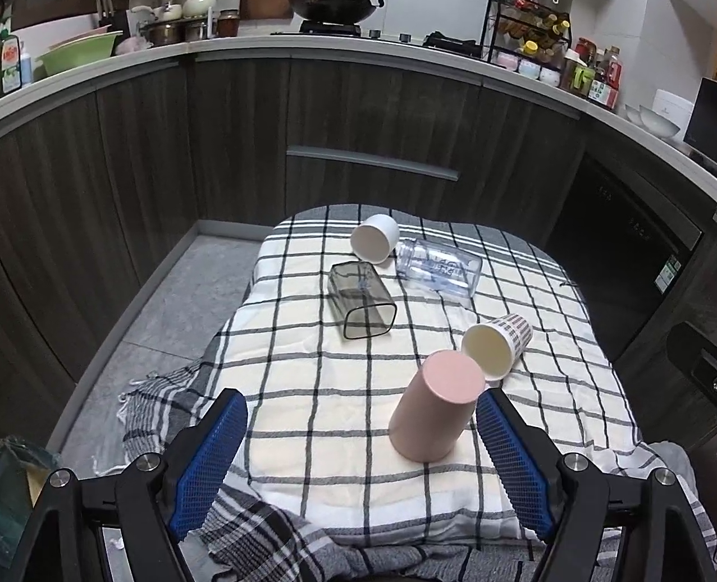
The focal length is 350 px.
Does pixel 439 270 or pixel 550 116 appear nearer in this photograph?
pixel 439 270

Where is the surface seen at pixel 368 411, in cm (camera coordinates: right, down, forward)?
(1.0, 13.1, 35.9)

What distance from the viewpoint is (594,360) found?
0.450m

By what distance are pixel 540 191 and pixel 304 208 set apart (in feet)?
2.873

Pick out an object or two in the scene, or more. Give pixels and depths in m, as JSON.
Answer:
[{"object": "checked cloth", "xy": [309, 402], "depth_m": 0.358}]

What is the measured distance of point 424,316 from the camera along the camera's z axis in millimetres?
485

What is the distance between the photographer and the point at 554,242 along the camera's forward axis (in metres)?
1.114

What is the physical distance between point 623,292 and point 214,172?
139.9 centimetres

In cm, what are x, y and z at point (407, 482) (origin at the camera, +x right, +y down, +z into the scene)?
(4.8, 18.8, 30.0)

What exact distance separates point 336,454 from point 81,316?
2.688 ft

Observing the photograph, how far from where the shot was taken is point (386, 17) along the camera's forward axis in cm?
118.5

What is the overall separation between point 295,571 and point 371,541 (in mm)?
117

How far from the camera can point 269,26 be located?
1.216m

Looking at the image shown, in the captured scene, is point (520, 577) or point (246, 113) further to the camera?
point (246, 113)

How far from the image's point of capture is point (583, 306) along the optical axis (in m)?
0.549

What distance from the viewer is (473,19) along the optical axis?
3.700 ft

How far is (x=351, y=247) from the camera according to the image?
0.592 metres

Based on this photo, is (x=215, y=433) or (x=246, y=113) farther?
(x=246, y=113)
